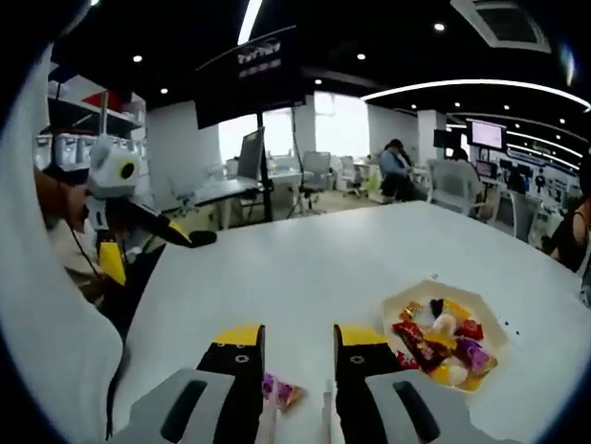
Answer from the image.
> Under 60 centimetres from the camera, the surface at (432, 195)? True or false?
false
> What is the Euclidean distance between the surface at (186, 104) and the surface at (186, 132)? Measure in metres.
0.670
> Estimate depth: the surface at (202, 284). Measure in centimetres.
36.9
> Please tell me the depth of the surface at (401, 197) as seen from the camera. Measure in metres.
2.288
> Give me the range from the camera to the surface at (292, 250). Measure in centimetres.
50.4
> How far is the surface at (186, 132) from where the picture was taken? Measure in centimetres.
360.5
